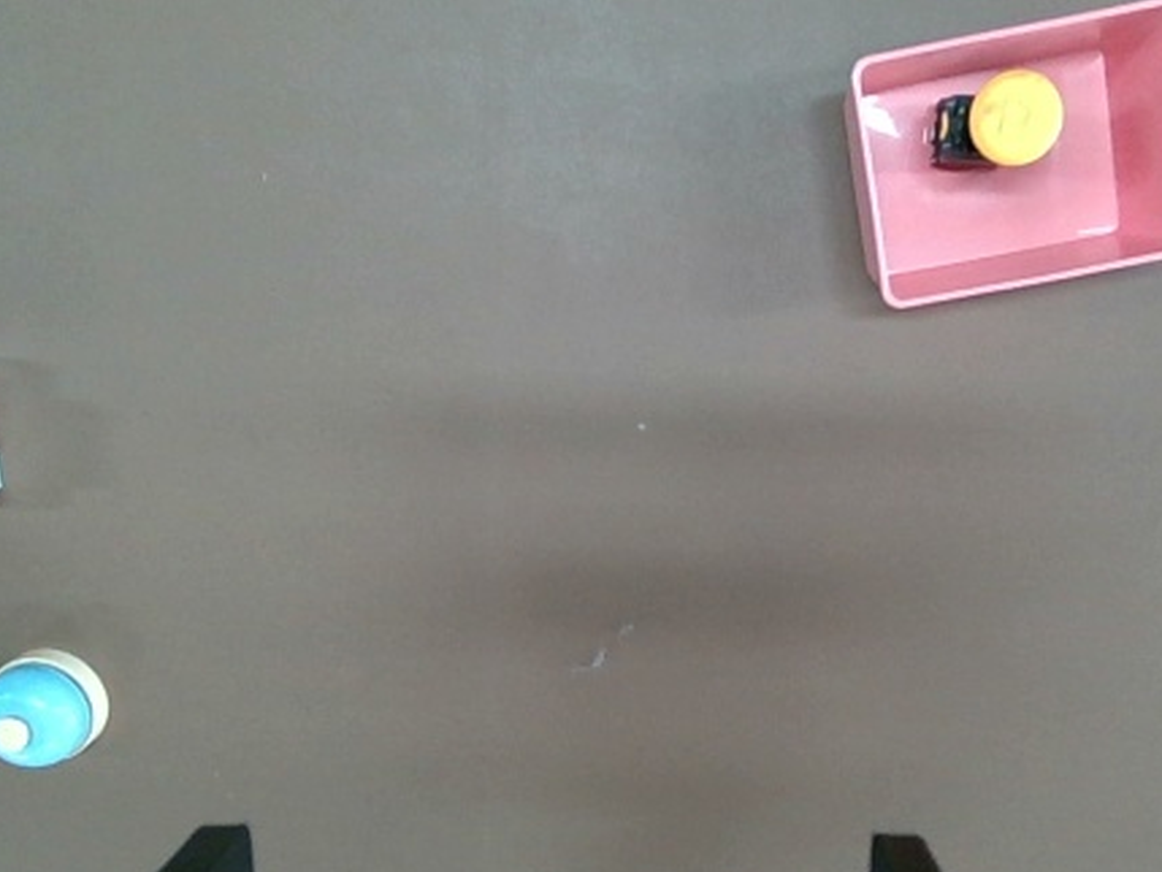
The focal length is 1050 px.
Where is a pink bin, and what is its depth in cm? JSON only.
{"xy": [1111, 201], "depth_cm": 52.6}
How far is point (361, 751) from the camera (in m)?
0.601
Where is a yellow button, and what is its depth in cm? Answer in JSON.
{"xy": [1017, 109], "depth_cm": 43.9}
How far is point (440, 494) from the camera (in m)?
0.566
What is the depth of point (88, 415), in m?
0.559
